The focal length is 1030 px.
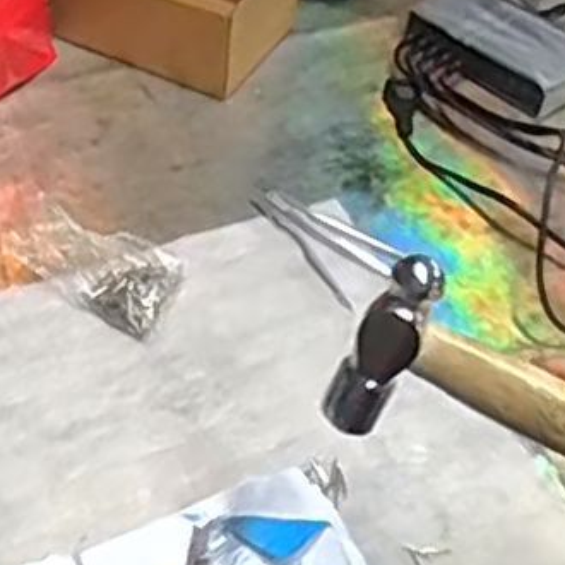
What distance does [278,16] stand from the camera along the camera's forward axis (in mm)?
724

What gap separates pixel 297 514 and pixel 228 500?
3.0 centimetres

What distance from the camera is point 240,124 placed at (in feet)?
2.256

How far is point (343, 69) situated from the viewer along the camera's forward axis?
73.6 centimetres

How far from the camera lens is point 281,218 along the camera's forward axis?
2.065 feet

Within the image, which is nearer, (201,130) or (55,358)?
(55,358)

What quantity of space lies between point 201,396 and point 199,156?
192 millimetres

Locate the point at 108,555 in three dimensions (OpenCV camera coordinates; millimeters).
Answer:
(-72, 113, 430)

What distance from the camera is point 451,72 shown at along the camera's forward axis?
0.719 m

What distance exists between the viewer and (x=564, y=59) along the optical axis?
2.356 ft

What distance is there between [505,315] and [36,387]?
263 mm

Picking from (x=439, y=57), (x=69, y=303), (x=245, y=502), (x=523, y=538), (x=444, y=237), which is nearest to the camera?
(x=245, y=502)

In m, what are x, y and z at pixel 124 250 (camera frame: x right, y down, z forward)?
(-0.089, -0.018, 0.574)

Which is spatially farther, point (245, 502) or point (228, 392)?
point (228, 392)

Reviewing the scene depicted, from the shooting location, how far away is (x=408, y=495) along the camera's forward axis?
51.3 cm

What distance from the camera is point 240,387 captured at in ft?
1.783

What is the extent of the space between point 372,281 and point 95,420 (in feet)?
0.590

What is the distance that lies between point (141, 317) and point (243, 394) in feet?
0.232

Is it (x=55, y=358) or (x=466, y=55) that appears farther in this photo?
(x=466, y=55)

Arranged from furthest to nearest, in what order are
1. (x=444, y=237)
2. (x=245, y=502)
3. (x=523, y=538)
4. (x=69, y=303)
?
(x=444, y=237) > (x=69, y=303) > (x=523, y=538) > (x=245, y=502)

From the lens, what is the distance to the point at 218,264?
0.600 meters

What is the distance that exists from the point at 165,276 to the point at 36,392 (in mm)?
99

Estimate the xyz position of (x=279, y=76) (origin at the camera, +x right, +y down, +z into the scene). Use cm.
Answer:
(-0.2, -14.6, 72.3)
